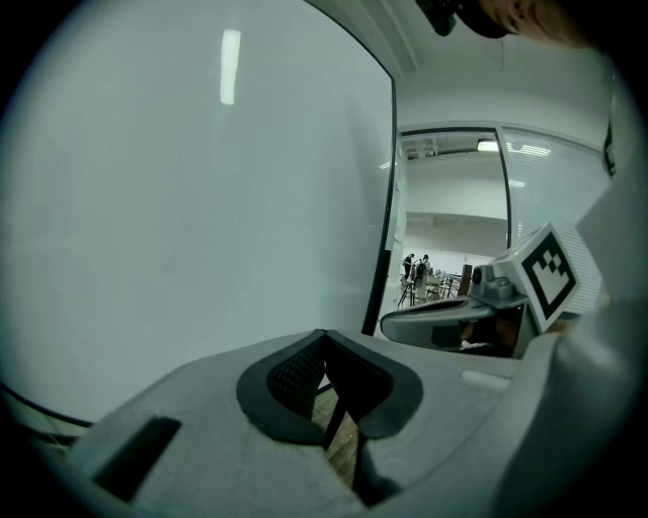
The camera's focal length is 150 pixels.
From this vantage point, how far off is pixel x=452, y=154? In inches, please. 91.3 in.
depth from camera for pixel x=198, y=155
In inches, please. 4.6 in.
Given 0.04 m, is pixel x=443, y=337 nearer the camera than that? No.
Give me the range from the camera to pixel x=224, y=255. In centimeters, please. 16.0 cm.
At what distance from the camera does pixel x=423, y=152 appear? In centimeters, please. 247.5 cm.
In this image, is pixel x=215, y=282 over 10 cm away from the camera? Yes.
